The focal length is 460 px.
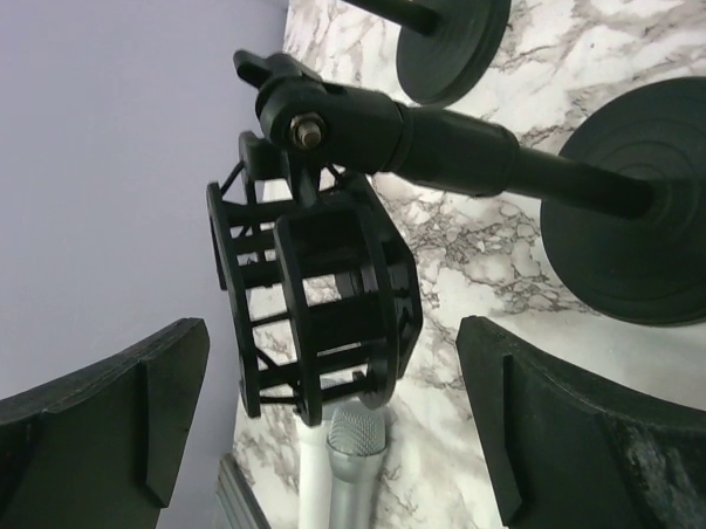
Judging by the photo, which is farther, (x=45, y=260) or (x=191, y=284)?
(x=191, y=284)

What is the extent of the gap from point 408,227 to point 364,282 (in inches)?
9.89

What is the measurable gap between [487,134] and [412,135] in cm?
2.9

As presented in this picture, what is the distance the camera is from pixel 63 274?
0.63 metres

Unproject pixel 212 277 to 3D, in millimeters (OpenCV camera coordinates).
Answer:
(-221, 21, 722)

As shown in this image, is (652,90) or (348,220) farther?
(652,90)

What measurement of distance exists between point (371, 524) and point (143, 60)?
2.114ft

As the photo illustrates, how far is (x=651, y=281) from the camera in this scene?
0.646 ft

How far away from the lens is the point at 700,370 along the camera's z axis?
0.19 metres

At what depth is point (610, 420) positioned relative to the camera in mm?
65

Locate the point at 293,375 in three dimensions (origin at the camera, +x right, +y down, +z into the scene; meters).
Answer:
(-0.018, 0.034, 0.140)

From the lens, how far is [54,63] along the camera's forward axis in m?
0.59

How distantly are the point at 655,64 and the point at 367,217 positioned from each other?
0.18 m

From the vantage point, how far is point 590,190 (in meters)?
0.18

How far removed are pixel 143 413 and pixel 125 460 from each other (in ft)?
0.04

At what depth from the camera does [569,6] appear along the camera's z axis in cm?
26.0

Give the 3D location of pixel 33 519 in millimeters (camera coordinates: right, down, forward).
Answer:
(-48, 38, 68)

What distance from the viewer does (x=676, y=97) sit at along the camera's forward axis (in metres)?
0.20

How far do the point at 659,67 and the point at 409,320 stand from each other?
0.598 ft

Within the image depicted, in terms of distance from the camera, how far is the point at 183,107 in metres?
0.67

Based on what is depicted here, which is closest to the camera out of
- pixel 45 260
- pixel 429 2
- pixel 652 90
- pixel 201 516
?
pixel 652 90

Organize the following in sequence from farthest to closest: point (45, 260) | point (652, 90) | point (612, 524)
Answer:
point (45, 260), point (652, 90), point (612, 524)

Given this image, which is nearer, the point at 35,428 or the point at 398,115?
the point at 35,428
